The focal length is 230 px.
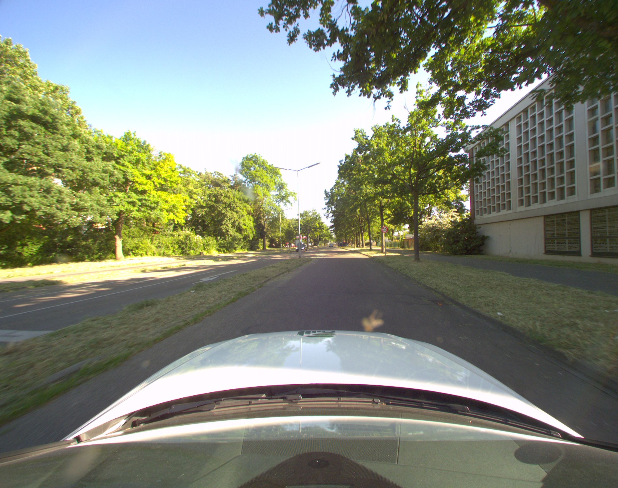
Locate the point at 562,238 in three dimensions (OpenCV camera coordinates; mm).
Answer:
(13752, -220, 12767)

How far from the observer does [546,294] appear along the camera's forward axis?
5.00 meters

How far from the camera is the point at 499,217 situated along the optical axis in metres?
17.7

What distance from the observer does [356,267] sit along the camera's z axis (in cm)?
1413

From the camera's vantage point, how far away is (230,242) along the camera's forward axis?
41.7 metres

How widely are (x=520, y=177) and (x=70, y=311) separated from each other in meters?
23.2

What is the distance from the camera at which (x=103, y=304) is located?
647 centimetres

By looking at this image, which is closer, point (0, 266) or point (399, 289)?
point (399, 289)

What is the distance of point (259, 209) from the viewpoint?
55.5m

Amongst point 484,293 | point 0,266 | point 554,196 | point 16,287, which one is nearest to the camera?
point 484,293

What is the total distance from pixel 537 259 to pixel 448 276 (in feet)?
28.0

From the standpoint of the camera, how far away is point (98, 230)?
102 feet

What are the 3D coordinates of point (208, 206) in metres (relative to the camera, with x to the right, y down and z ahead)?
(-21.50, -7.34, 47.45)

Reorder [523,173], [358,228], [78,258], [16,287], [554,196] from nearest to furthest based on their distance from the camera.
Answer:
[16,287]
[554,196]
[523,173]
[78,258]
[358,228]

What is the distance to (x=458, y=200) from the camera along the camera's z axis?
3617 centimetres

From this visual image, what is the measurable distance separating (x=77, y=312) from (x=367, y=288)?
785 centimetres

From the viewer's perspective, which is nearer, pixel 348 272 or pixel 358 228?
pixel 348 272

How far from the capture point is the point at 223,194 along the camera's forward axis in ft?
137

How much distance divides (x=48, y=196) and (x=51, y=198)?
192mm

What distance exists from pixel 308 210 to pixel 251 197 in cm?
3262

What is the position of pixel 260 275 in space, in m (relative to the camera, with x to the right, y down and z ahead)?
(-2.32, 1.44, 10.20)

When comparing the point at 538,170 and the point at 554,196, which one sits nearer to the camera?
the point at 554,196

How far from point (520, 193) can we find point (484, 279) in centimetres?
1293
